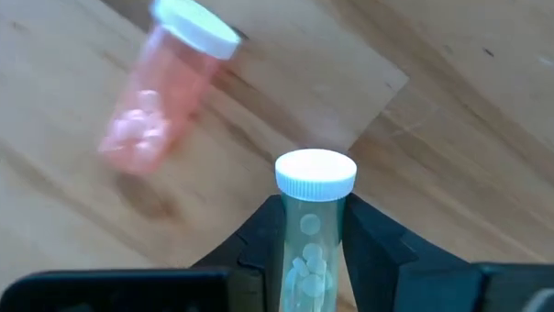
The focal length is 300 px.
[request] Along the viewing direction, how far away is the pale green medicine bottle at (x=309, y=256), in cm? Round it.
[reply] 9 cm
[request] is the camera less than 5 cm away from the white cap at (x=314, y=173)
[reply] nope
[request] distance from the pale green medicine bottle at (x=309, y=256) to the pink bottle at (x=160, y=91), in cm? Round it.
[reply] 8 cm
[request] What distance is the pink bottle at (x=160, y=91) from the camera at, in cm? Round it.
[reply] 11 cm
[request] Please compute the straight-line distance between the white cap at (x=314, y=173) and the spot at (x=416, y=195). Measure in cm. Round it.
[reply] 5 cm
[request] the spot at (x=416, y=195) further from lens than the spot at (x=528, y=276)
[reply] yep
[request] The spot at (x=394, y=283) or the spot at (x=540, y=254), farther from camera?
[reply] the spot at (x=540, y=254)
